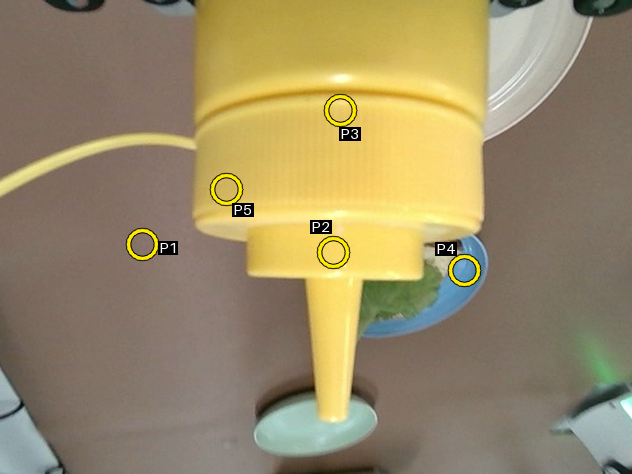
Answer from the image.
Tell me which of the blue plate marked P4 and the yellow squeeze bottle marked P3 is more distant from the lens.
The blue plate is deeper.
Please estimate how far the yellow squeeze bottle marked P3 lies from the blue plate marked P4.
About 52 cm apart.
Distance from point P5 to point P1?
Roughly 43 cm.
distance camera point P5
About 9 cm from the camera.
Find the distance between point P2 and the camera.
The depth is 9 cm.
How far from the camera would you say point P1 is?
Depth: 49 cm.
